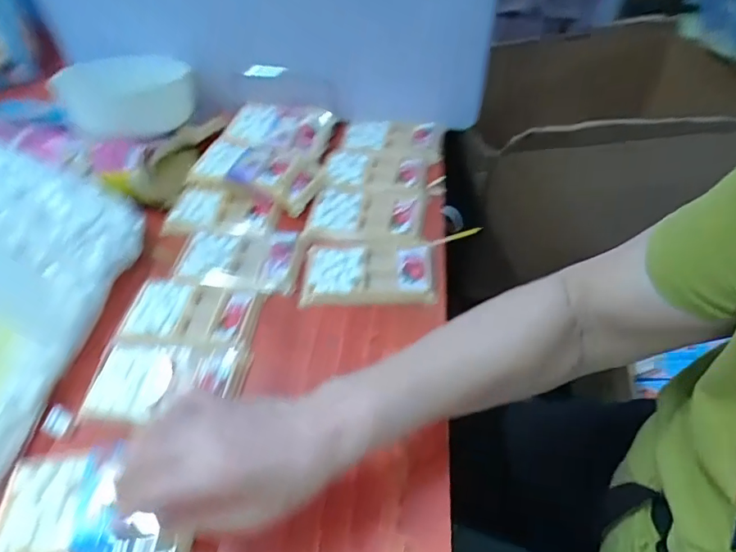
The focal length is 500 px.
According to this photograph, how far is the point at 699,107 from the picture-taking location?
0.935 m

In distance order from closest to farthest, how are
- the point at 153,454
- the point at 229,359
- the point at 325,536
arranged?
1. the point at 153,454
2. the point at 325,536
3. the point at 229,359

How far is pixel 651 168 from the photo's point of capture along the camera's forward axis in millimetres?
832

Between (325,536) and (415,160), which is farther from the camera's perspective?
(415,160)

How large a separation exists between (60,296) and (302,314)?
23.4 centimetres

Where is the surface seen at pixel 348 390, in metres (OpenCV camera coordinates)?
(-0.013, 0.079, 0.347)

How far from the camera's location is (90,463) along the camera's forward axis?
373 millimetres

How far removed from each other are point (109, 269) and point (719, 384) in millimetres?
529

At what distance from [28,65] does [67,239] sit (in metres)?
0.568

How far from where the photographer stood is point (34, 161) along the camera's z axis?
22.70 inches

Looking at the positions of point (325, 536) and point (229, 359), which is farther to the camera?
point (229, 359)

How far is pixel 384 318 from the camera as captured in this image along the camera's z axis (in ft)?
1.653

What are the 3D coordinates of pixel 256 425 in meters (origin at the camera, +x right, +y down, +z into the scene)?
(-0.072, 0.098, 0.327)

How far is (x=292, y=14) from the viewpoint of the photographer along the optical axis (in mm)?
631

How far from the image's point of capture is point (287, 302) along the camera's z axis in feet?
1.698

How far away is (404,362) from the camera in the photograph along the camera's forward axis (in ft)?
1.181

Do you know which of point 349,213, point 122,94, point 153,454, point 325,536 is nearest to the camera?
point 153,454

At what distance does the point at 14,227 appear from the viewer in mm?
510

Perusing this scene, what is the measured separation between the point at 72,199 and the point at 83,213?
25 millimetres

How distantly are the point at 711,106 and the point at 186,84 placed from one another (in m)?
0.928

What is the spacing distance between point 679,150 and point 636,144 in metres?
0.089

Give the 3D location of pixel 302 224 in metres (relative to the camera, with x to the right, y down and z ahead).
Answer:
(-0.078, -0.060, 0.590)
